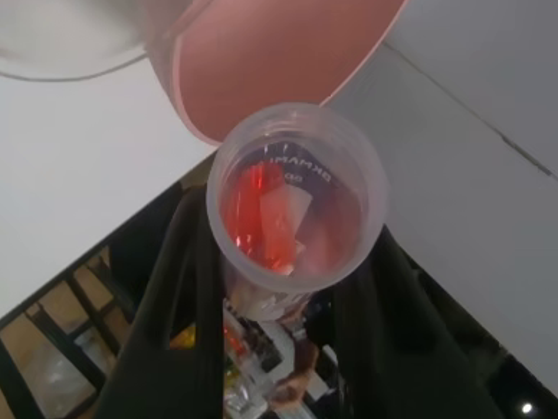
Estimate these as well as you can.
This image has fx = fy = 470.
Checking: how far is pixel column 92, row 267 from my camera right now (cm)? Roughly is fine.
Roughly 87 centimeters.
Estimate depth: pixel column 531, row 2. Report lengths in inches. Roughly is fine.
That's 11 inches.
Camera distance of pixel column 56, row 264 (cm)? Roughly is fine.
It's 34 centimeters away.
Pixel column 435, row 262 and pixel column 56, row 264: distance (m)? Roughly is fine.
approx 0.49 meters
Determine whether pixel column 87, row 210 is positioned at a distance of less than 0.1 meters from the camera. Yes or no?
No
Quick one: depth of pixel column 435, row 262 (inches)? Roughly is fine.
It's roughly 26 inches from the lens.
